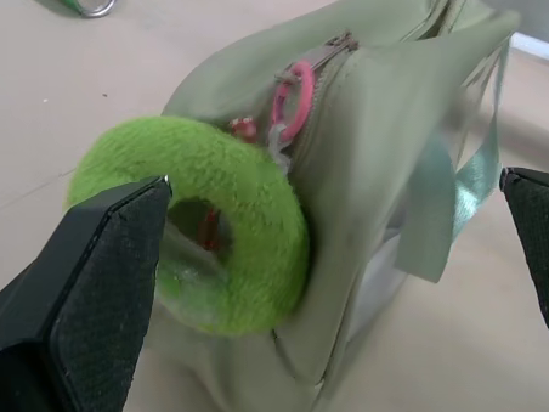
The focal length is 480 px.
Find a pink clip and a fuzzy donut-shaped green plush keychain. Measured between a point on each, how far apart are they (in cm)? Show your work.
Pink clip: pixel (301, 71), depth ≈ 14.4 cm
Fuzzy donut-shaped green plush keychain: pixel (235, 291), depth ≈ 12.4 cm
Difference across the image ≈ 6.3 cm
Depth difference = 14.4 − 12.4 = 2.0 cm
Total distance = √(difference across the image² + depth difference²) = √(6.3² + 2.0²) = 6.6 cm
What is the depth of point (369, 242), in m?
0.129
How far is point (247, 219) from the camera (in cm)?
12.3
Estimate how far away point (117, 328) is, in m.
0.073
